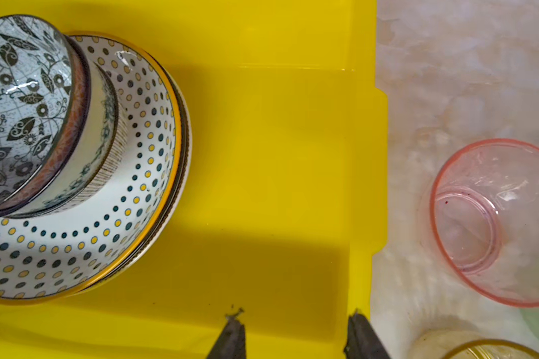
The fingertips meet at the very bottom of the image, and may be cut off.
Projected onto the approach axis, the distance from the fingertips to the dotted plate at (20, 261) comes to 14 cm.
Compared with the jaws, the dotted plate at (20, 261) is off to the left.
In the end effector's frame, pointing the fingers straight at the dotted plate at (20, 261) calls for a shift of 21 cm to the left and 11 cm down.
